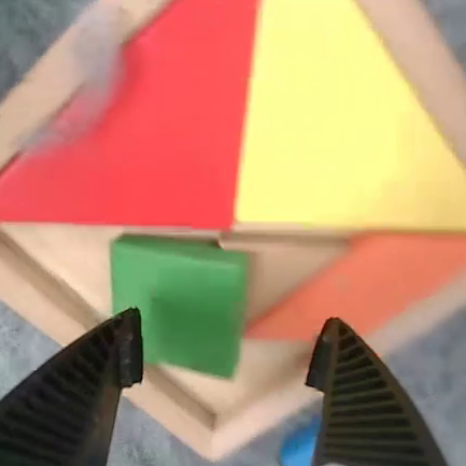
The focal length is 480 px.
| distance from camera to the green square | 128 mm |
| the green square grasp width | 36 mm |
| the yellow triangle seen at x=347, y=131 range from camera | 113 mm |
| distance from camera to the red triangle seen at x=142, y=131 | 112 mm |
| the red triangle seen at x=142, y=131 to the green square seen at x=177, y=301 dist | 45 mm |
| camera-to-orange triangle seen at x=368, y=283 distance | 131 mm |
